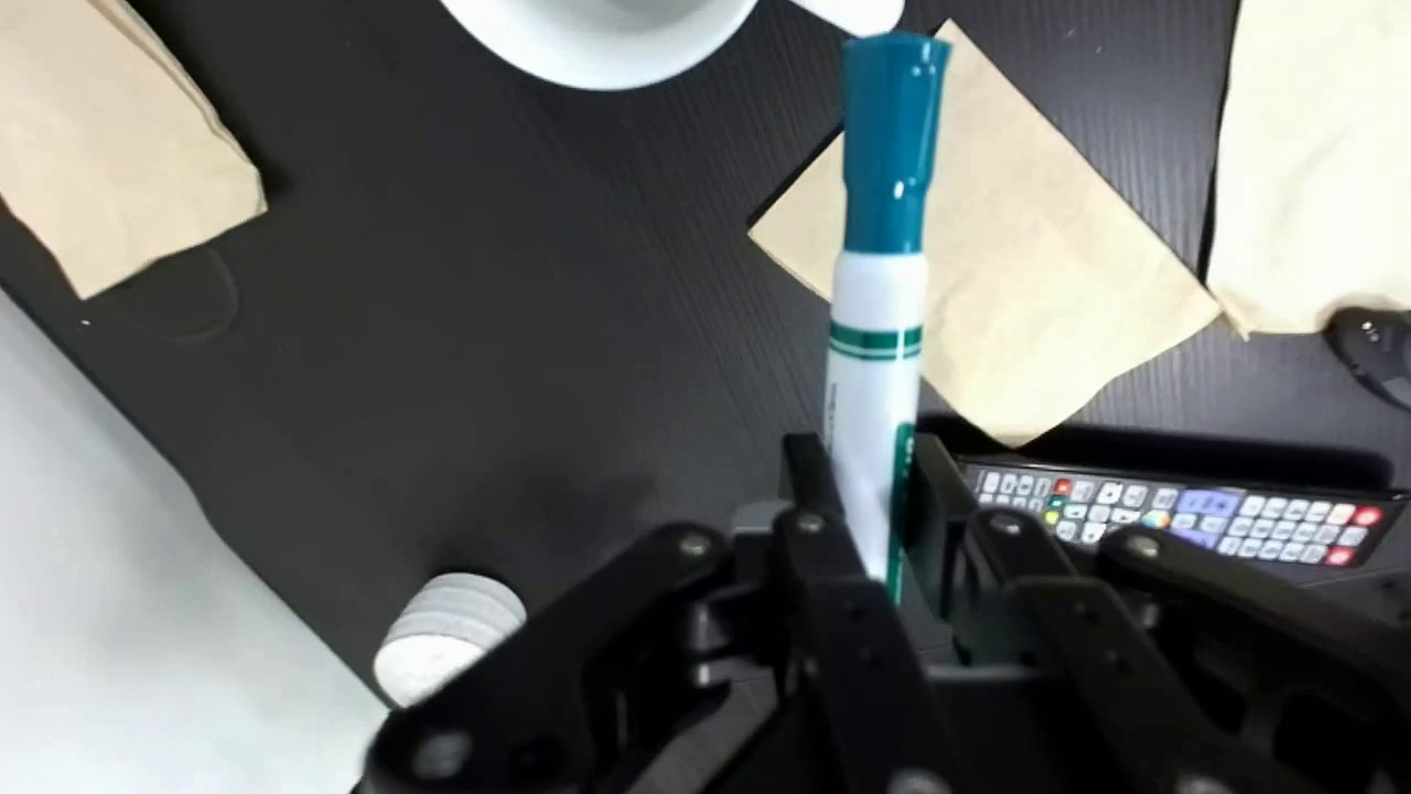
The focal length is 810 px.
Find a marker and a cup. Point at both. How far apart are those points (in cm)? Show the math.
Marker: at (894, 64), depth ≈ 12.7 cm
Cup: at (604, 45), depth ≈ 21.7 cm
Gap in the image plane ≈ 7.2 cm
Depth gap = 21.7 - 12.7 = 9.0 cm
Straight-line distance = sqrt(gap in the image plane^2 + depth gap^2) = sqrt(7.2^2 + 9.0^2) = 11.5 cm
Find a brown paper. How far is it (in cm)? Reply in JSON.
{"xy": [129, 178], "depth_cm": 33.2}
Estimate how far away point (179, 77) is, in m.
0.306
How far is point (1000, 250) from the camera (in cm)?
33.0
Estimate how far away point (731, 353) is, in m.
0.368
